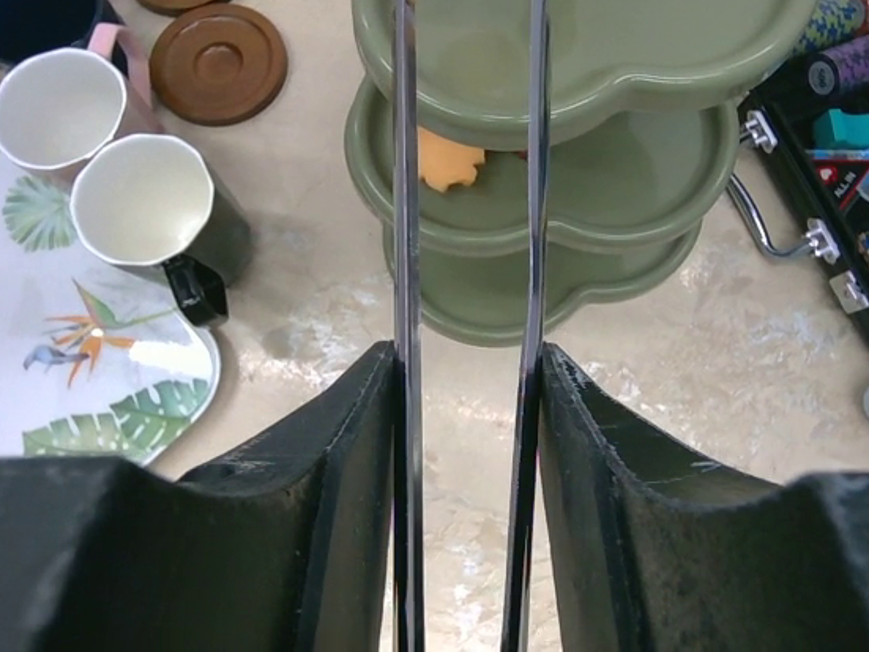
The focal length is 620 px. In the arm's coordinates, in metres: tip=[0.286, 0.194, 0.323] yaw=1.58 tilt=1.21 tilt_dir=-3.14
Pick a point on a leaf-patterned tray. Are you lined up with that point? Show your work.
Leaf-patterned tray: at (81, 360)
Where the gripper would land if lowered straight down: (473, 448)
Gap right in the image ≈ -0.280 m
Gap up in the image ≈ 0.059 m
Image right, in the arm's axes = (cos(yaw), sin(yaw)) = (cos(1.58), sin(1.58)) = (-0.009, 1.000)
Image up, in the arm's axes = (-sin(yaw), cos(yaw)) = (-1.000, -0.009)
Move = gap right · image right + gap up · image up = -0.280 · (-0.009, 1.000) + 0.059 · (-1.000, -0.009) = (-0.056, -0.281) m
Target = tip + move = (0.286, 0.194) + (-0.056, -0.281) = (0.230, -0.087) m
Length of the move = √((-0.056)² + (-0.281)²) = 0.287 m
Lined up (within 0.02 m)? 0.287 ≥ 0.02, so no
